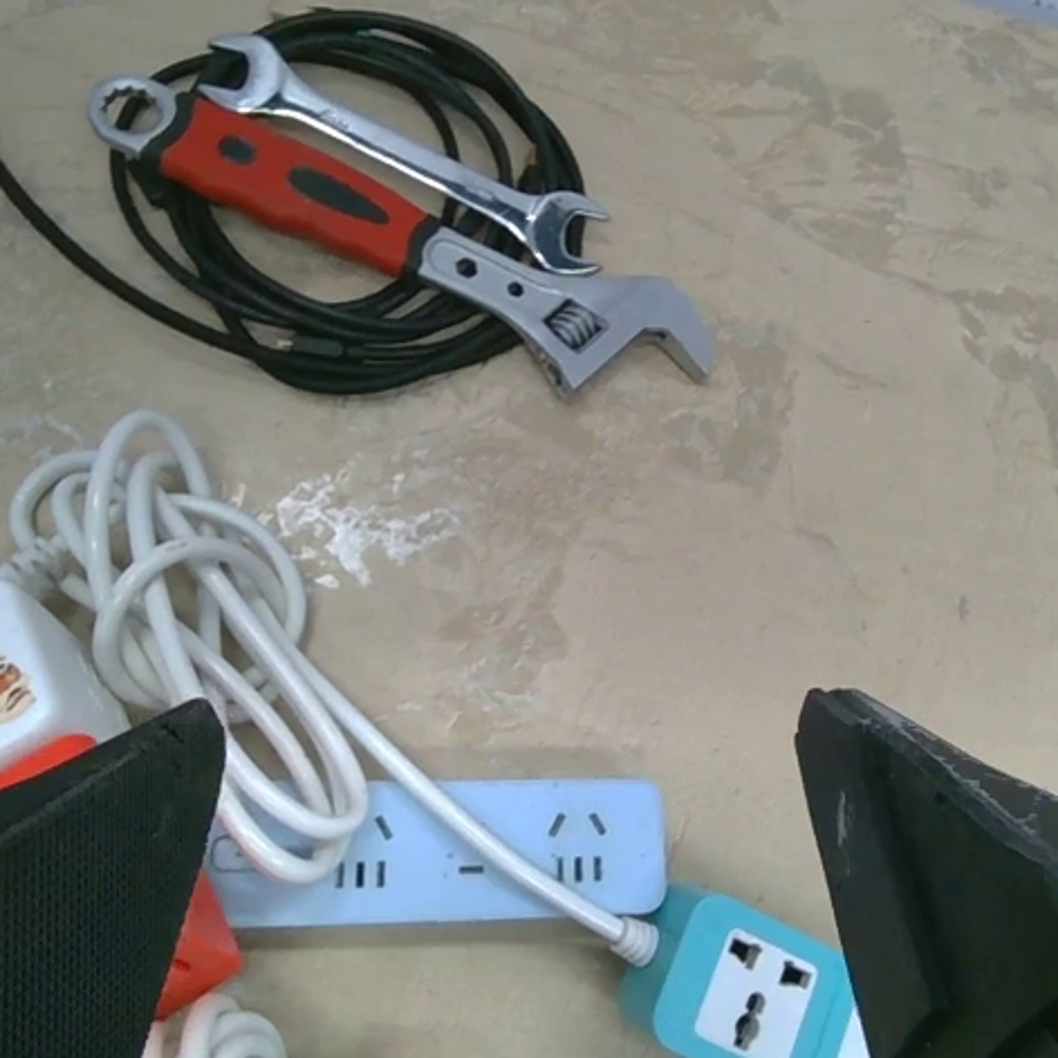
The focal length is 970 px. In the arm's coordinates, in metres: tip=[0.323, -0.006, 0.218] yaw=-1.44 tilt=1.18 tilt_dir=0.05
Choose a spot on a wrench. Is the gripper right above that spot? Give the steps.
Wrench: pixel (274, 95)
Going straight down, the gripper lands at: (450, 791)
Gap right in the picture ~ -0.079 m
Gap up in the picture ~ 0.260 m
Picture right, in the arm's axes = (cos(yaw), sin(yaw)) = (cos(-1.44), sin(-1.44)) = (0.130, -0.991)
Picture up, in the arm's axes = (-sin(yaw), cos(yaw)) = (0.991, 0.130)
Move = gap right * picture right + gap up * picture up = -0.079 * (0.130, -0.991) + 0.260 * (0.991, 0.130) = (0.247, 0.112) m
Goal = tip + move = (0.323, -0.006) + (0.247, 0.112) = (0.570, 0.106) m
Distance to move = sqrt(0.247**2 + 0.112**2) = 0.271 m
Lined up (within 0.02 m)? 0.271 >= 0.02, so no
